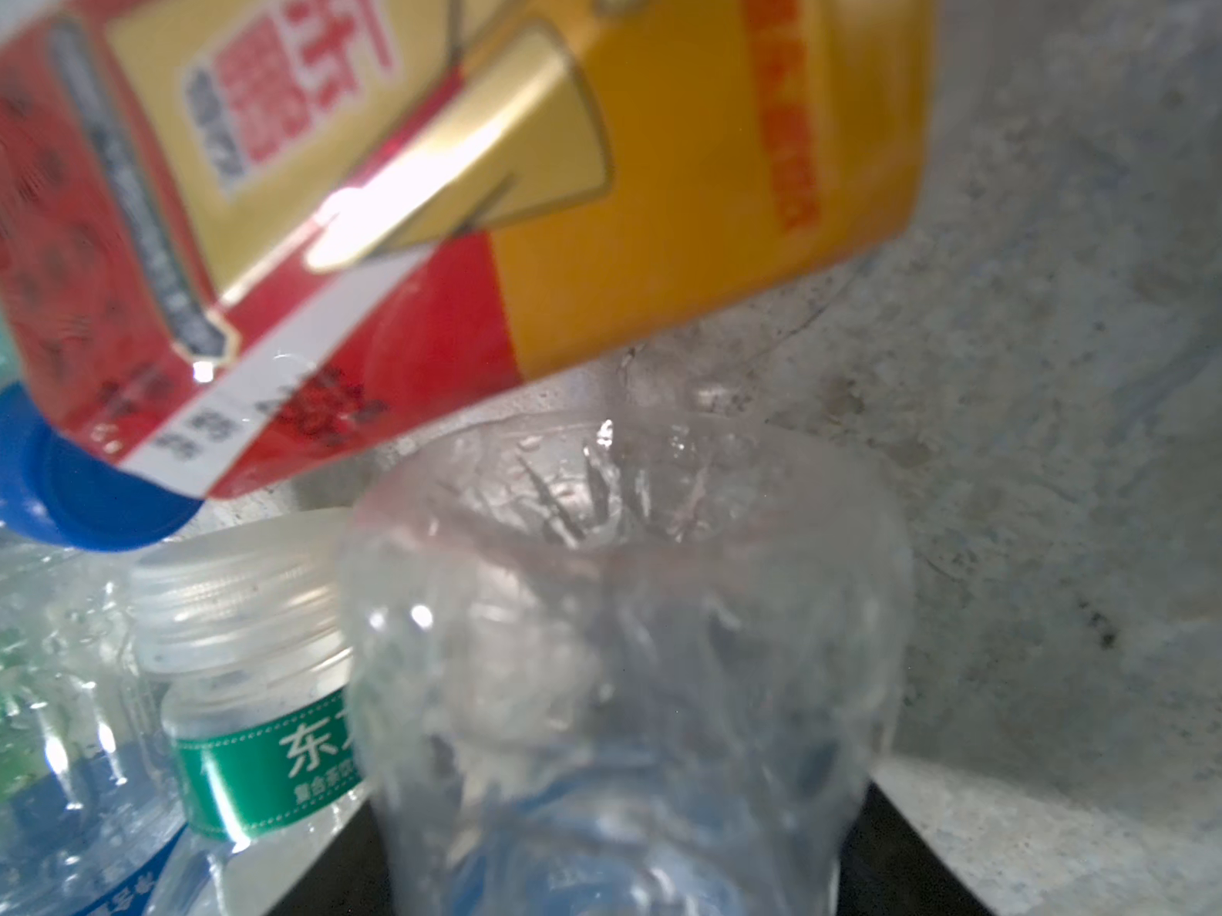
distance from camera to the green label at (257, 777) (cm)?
Maybe 9.4 centimeters.
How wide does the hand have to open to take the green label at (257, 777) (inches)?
About 0.7 inches.
